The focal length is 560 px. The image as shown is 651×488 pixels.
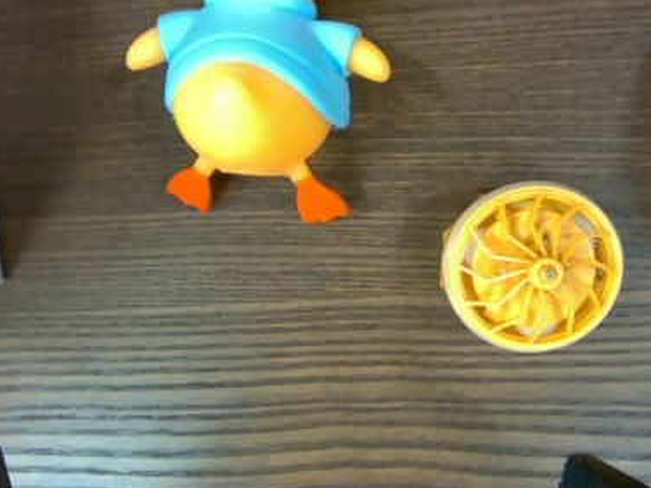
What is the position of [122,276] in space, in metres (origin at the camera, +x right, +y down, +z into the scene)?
(-0.075, 0.012, 0.203)

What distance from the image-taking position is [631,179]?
0.187 meters

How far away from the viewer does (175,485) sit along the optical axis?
8.15 inches

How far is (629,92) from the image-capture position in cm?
18.6

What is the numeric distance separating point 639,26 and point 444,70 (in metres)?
0.061

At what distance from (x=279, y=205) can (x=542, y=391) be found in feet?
0.363

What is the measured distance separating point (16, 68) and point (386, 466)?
7.79 inches

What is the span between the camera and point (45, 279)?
205 mm

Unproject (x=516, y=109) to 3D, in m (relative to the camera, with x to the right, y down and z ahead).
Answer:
(0.062, -0.044, 0.189)

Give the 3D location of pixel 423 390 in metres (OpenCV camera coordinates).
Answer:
(0.034, 0.051, 0.197)

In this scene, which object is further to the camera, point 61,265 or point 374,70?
point 61,265

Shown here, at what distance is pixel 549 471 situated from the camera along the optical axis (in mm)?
196

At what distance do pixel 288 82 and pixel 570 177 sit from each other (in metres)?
0.099

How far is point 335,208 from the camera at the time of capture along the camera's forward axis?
0.601ft

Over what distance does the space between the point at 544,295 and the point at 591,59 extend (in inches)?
3.10

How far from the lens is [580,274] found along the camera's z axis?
0.168 m

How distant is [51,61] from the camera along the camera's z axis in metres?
0.200

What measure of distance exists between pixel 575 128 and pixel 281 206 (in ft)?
0.327

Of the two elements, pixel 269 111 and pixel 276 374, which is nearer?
pixel 269 111

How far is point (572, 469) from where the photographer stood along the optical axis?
0.299 ft

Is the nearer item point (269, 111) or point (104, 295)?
point (269, 111)
